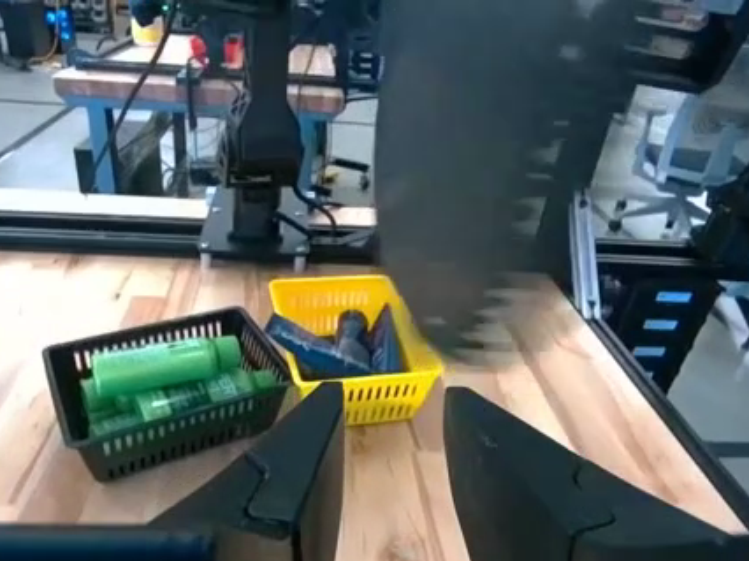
Question: Where would the black basket at 125,451 land, top or bottom, once the image is given a quarter-turn counterclockwise?
Answer: bottom

Question: Where should a highlight box go to cover the black basket at 125,451, left or right?
Answer: left

